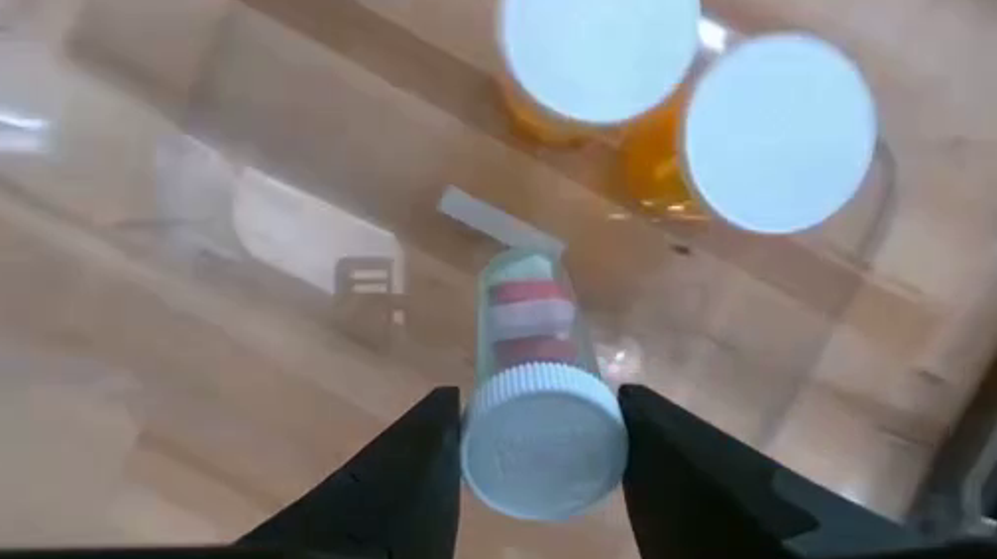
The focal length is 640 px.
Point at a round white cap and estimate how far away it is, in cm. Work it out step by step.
Location: (546, 437)
Opposite edges: (544, 363), (544, 518)
Span in pixels = 518 - 363 = 155 px
Actual span ≈ 2.4 cm
Distance = focal length * actual span / span in pixels = 640 * 2.4 / 155 = 9.9 cm
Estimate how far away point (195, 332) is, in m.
0.217
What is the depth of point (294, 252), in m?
0.215
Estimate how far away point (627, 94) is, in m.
0.140
